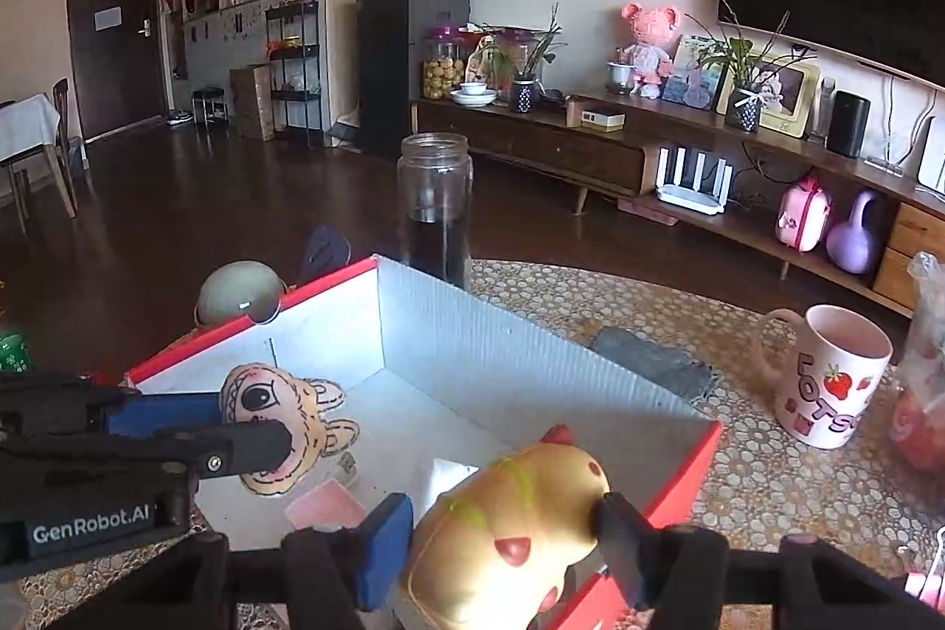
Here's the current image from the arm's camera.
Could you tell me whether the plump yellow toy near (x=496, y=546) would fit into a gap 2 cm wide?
no
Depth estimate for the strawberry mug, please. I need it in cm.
~37.3 cm
